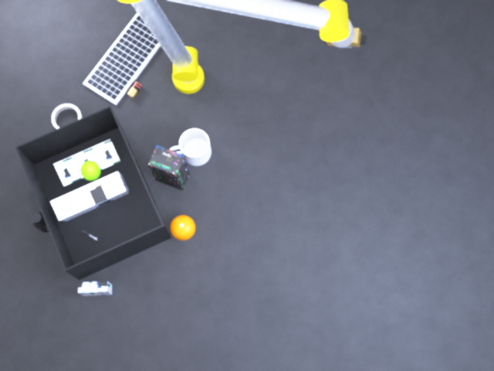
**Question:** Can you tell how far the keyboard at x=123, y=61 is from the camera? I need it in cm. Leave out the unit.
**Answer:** 244

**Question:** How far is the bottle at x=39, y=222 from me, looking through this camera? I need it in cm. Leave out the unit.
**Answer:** 223

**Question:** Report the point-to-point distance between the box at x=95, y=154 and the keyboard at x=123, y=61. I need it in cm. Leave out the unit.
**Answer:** 34

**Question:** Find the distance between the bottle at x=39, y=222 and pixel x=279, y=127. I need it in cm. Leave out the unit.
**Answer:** 78

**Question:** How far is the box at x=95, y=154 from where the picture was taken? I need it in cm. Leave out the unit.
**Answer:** 229

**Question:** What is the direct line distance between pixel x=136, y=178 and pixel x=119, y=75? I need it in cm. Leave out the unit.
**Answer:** 35

